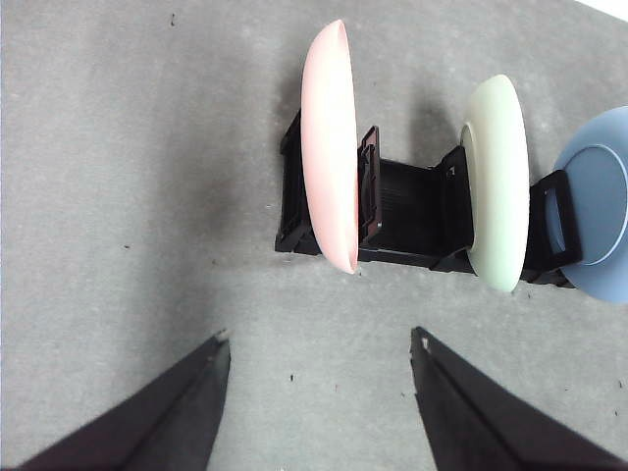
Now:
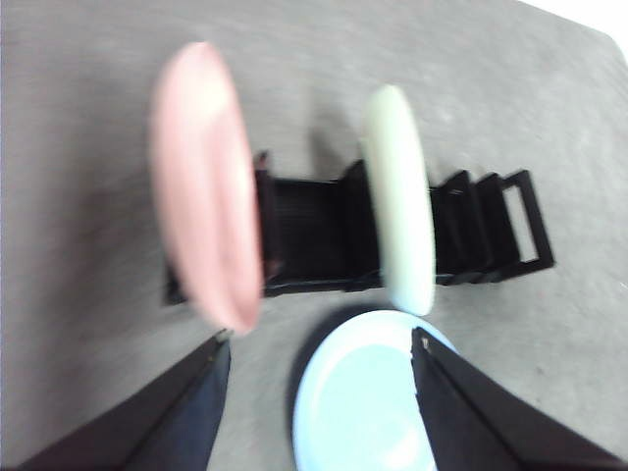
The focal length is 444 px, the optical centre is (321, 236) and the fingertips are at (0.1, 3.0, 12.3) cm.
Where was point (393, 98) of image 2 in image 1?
[505, 85]
